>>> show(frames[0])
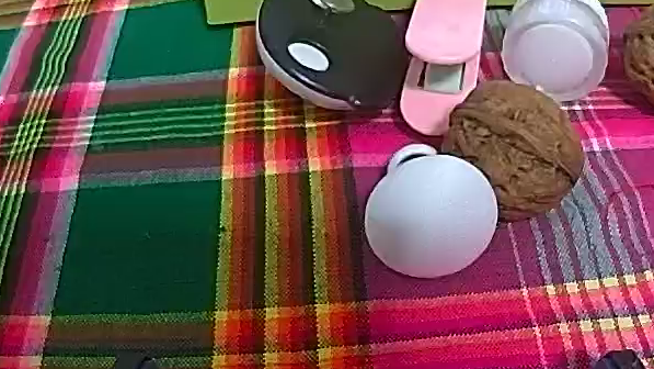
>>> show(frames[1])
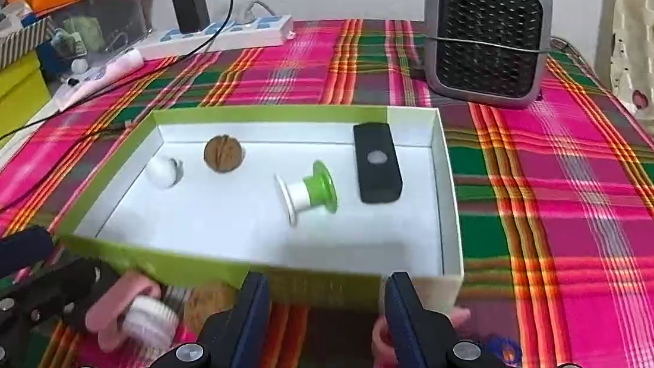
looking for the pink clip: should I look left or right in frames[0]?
Right.
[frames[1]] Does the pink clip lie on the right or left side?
Left.
